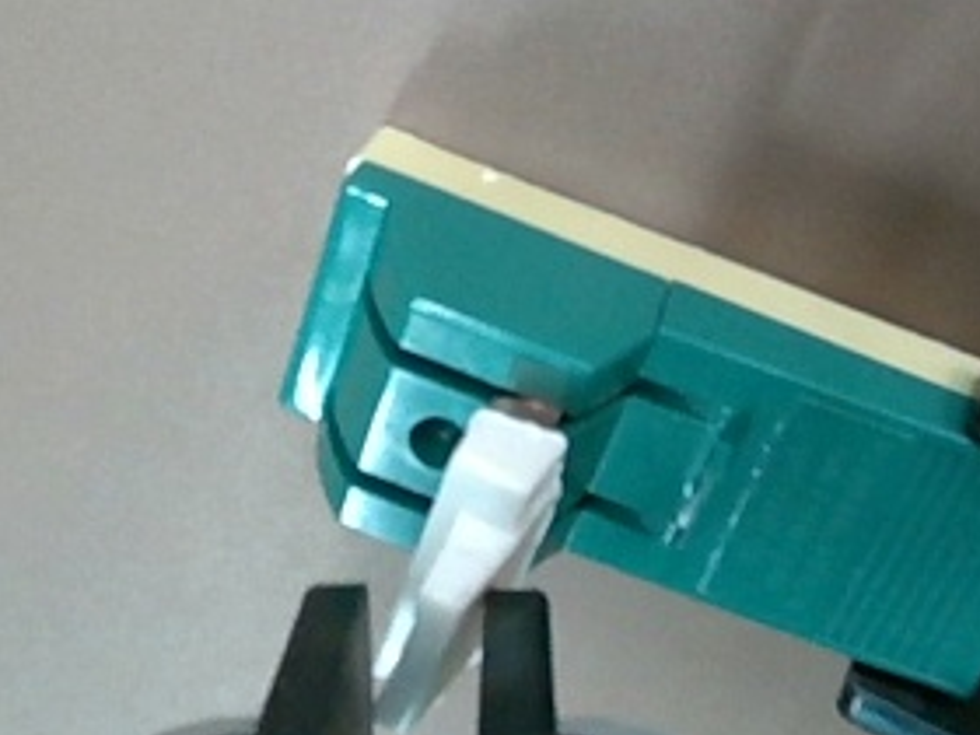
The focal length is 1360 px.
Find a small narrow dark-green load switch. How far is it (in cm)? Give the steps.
Location: (771, 456)
Edges: (634, 573), (751, 274)
Size in the image = √((751 − 634)² + (573 − 274)²) = 321 px
Real size ≈ 4.9 cm
Depth = focal length × real size / size in the image = 1360 × 4.9 / 321 = 20.8 cm
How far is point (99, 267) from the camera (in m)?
0.24
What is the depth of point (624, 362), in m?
0.19
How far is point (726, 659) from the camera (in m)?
0.24
